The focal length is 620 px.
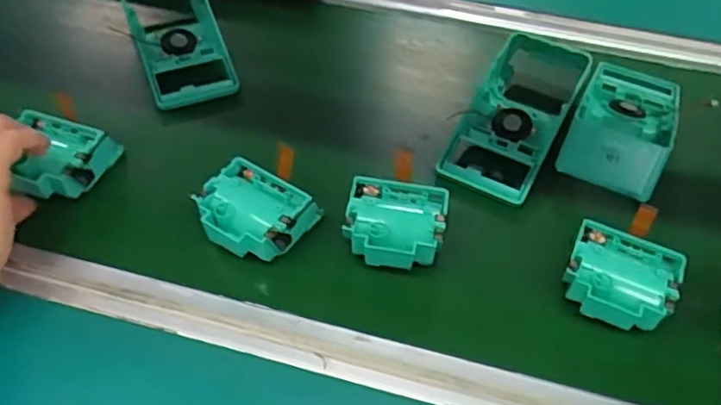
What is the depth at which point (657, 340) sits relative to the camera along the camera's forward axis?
0.45 m

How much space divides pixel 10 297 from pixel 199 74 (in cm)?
27.6

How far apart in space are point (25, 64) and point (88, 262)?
481 mm

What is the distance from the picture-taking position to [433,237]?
452mm

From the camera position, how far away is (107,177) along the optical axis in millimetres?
545

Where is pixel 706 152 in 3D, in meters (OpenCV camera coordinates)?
(0.331, -0.048, 0.591)

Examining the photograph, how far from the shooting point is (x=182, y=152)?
57.5cm

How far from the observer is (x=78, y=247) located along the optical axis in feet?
1.58

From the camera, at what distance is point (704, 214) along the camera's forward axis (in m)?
0.55

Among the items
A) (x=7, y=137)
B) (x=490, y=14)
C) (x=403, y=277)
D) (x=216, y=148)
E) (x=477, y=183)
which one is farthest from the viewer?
(x=490, y=14)

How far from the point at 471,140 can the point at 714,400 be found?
274mm

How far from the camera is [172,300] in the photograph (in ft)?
1.44

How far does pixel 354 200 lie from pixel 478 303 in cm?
12.4

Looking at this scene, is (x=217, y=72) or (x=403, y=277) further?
(x=217, y=72)

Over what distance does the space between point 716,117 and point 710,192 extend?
0.302ft

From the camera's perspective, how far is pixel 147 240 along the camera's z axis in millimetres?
507

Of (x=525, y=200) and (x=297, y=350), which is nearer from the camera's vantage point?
(x=297, y=350)

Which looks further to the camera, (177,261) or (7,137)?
(177,261)

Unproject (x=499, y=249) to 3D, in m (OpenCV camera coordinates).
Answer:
(0.111, 0.037, 0.493)

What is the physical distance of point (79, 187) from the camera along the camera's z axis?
1.671ft

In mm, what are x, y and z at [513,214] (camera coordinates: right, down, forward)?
(127, 10, 514)

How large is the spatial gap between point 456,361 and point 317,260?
0.429 feet

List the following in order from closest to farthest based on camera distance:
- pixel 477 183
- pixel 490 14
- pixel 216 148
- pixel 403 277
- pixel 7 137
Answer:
pixel 7 137, pixel 403 277, pixel 477 183, pixel 216 148, pixel 490 14
